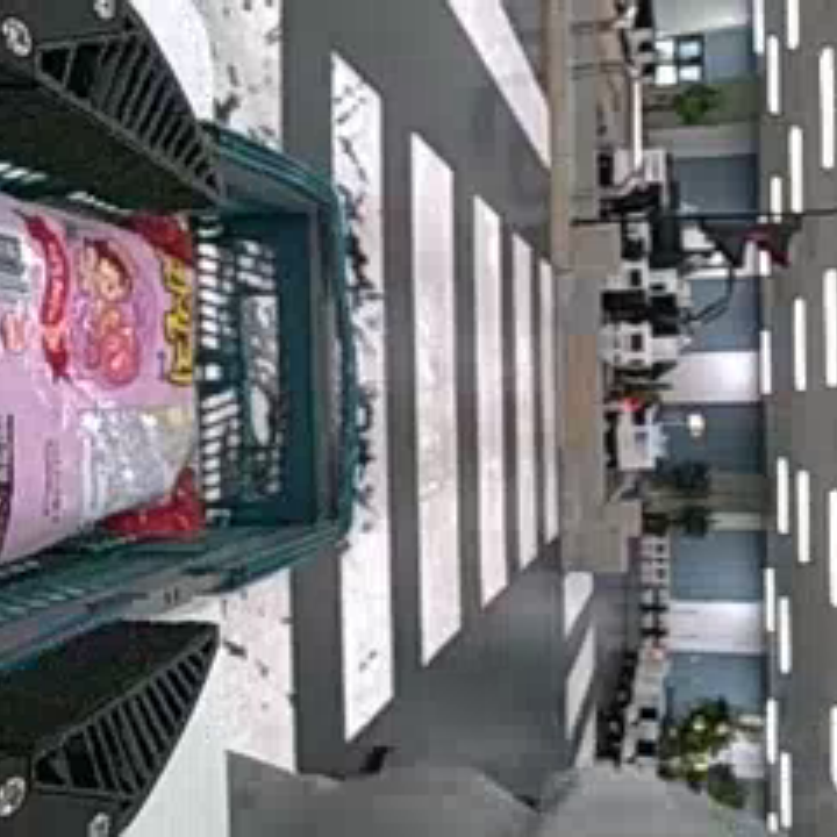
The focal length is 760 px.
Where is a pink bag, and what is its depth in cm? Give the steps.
Position in the image: (22, 381)
Edge pixels: (31, 204), (31, 552)
Apparent size = 552 - 204 = 348 px
Actual size ~ 13.4 cm
Distance from the camera = focal length * actual size / apparent size = 760 * 13.4 / 348 = 29.3 cm
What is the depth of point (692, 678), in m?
14.02
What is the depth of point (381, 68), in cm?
286.0
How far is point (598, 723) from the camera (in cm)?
920.2
